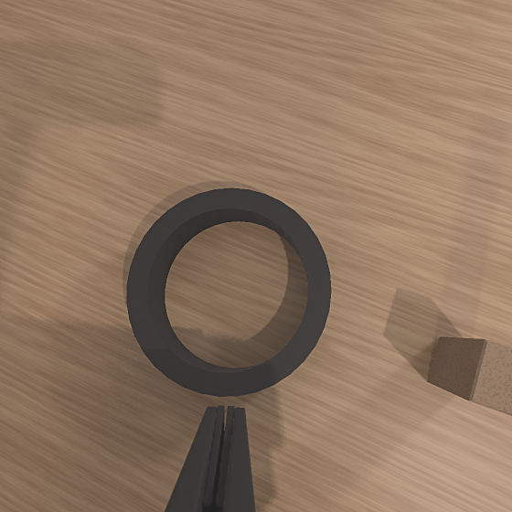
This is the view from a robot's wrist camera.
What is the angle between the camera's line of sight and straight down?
13 deg
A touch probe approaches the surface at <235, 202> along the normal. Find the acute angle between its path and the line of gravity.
0 deg
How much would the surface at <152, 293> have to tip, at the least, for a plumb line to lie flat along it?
0 deg
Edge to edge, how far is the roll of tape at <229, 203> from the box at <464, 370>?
0.053 metres
